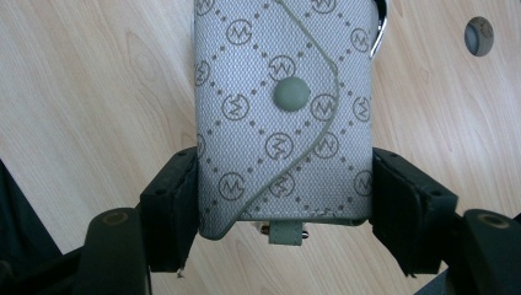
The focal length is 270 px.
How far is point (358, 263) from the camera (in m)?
0.30
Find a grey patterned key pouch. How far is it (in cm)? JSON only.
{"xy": [284, 51], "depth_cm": 7.8}
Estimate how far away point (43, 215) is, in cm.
22.0
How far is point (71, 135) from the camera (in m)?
0.22
